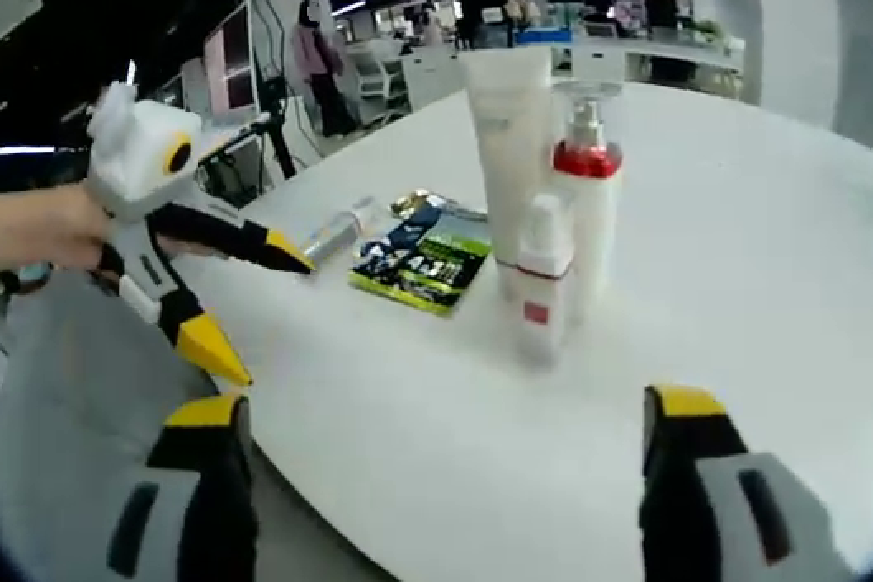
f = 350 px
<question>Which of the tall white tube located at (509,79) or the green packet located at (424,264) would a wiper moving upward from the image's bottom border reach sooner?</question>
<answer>The green packet.</answer>
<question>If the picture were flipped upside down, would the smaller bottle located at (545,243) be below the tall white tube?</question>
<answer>No.</answer>
